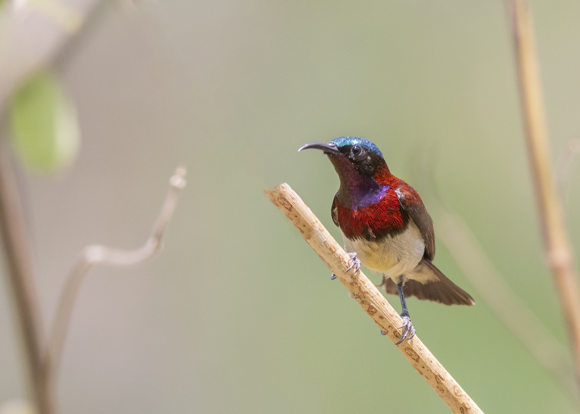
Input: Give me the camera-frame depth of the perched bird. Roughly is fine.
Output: 36 cm
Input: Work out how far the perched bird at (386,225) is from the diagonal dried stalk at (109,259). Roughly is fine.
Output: 12 cm
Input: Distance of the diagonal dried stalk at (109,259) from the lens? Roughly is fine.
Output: 30 cm
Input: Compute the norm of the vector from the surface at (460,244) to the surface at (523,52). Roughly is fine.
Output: 9 cm
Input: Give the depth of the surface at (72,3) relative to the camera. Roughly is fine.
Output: 25 cm
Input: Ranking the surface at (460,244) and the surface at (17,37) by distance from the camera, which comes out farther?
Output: the surface at (460,244)
